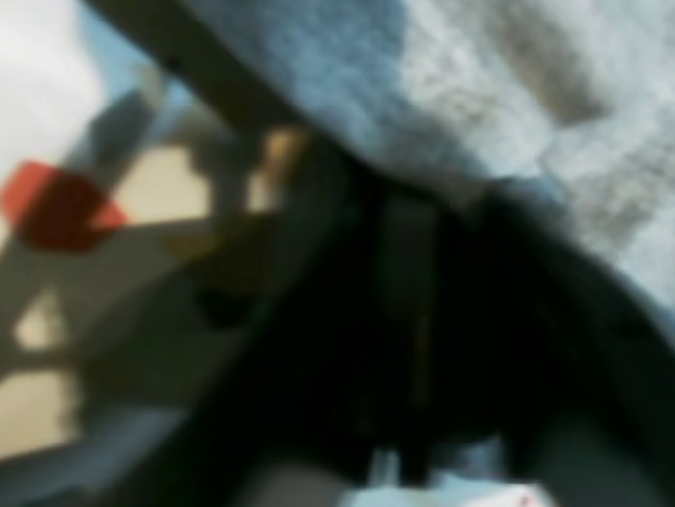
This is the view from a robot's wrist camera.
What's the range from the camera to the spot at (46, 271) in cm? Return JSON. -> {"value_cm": 10.1}
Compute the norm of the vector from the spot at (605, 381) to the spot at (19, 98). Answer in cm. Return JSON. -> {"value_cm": 7.5}
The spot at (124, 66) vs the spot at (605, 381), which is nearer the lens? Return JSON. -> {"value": "spot at (605, 381)"}
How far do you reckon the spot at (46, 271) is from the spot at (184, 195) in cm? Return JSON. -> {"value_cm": 2.1}
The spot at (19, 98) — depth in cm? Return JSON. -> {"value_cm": 9.2}
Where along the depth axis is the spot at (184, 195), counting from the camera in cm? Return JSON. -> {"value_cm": 9.8}
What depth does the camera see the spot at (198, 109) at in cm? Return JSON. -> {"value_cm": 9.4}
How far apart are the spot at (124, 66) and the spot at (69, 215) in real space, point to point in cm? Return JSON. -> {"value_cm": 2.0}
